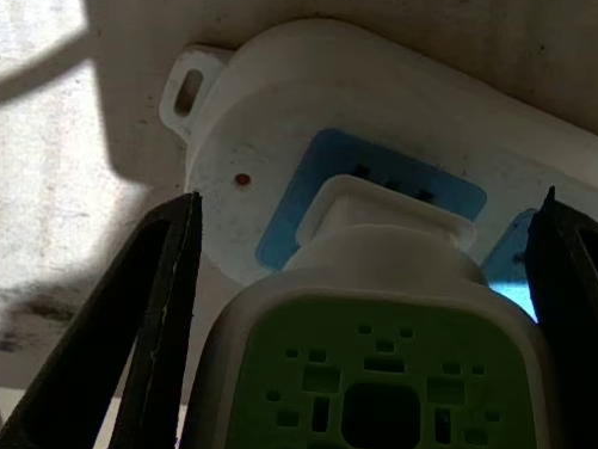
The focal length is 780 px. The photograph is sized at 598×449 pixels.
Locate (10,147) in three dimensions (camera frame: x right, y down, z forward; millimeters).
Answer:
(-67, -18, 179)

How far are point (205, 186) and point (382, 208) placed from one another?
0.038 meters

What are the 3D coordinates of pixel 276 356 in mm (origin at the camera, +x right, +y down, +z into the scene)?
(-3, 15, 89)

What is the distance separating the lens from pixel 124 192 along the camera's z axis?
185 mm

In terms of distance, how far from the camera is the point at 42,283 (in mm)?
202

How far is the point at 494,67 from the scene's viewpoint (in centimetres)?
16.4

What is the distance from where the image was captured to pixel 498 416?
8.5cm

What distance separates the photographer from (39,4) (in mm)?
160

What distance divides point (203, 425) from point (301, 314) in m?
0.018

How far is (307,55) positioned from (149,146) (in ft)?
0.160

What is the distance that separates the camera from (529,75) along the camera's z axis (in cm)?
16.5

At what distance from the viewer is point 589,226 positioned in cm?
10.9

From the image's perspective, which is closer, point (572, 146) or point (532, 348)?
point (532, 348)

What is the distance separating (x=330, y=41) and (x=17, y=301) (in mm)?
113

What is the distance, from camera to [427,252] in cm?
10.7

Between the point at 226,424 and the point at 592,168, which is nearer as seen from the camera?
the point at 226,424

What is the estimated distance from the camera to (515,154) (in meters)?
0.147

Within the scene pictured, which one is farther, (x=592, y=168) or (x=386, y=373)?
(x=592, y=168)

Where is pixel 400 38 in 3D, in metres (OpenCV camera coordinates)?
(0.021, -0.038, 0.161)

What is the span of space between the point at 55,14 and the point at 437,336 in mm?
112
